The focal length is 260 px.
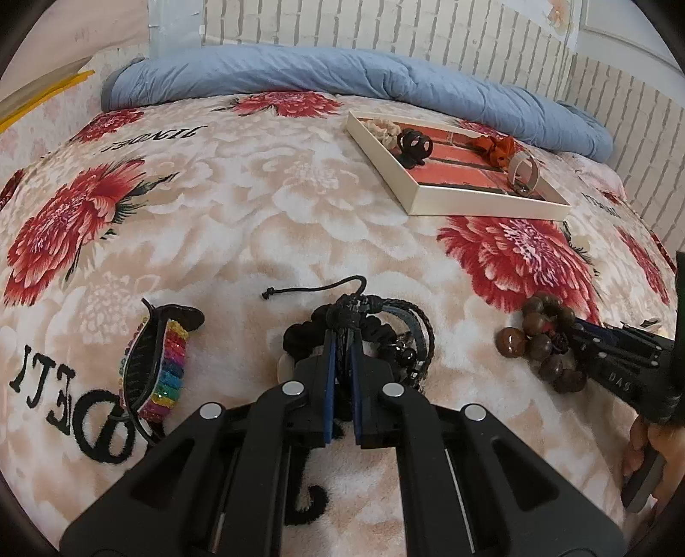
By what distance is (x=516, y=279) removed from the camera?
211 millimetres

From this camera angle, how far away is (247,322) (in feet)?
0.487

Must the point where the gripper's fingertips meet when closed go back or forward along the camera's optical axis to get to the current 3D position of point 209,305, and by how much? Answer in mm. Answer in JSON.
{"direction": "forward", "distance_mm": 21}

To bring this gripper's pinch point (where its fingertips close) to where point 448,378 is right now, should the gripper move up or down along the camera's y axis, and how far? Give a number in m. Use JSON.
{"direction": "down", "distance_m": 0.029}

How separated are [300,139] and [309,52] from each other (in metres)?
0.486

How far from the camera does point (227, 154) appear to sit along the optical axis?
292mm

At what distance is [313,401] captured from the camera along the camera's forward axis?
73mm

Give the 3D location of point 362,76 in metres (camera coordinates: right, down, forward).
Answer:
(0.054, -0.538, 0.576)

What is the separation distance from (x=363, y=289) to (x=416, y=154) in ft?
0.763

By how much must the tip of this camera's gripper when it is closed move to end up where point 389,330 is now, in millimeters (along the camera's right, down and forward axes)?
(26, -3, 13)

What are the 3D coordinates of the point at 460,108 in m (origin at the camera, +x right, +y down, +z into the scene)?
(0.354, -0.494, 0.627)

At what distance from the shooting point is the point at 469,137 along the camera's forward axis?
0.436 metres

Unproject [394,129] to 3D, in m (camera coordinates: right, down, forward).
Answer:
(0.079, -0.218, 0.354)

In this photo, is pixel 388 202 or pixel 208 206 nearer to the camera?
pixel 208 206

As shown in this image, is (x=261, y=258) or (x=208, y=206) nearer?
(x=261, y=258)

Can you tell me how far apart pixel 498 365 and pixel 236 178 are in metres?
0.292

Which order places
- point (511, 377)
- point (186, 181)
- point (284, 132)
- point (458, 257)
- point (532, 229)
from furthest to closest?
point (284, 132)
point (532, 229)
point (186, 181)
point (458, 257)
point (511, 377)

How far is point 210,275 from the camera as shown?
166 mm

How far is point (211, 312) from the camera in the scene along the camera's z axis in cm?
14.8

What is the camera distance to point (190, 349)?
0.428 ft

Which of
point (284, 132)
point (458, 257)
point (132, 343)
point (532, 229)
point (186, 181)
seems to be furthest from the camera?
point (284, 132)

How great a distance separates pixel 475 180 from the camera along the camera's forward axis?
33.6 cm

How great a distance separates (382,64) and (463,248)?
26.00 inches

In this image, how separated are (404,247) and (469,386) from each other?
0.121 metres

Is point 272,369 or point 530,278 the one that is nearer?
point 272,369

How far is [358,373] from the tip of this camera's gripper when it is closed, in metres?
0.046

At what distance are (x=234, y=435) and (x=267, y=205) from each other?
19.4cm
